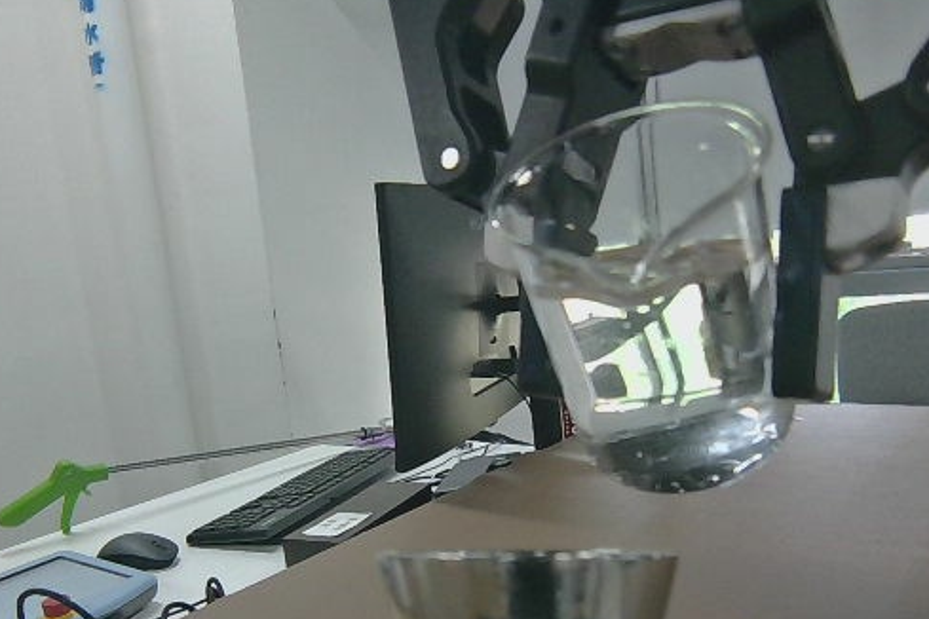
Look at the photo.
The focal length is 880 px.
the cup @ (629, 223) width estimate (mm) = 46
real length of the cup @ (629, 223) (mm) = 75
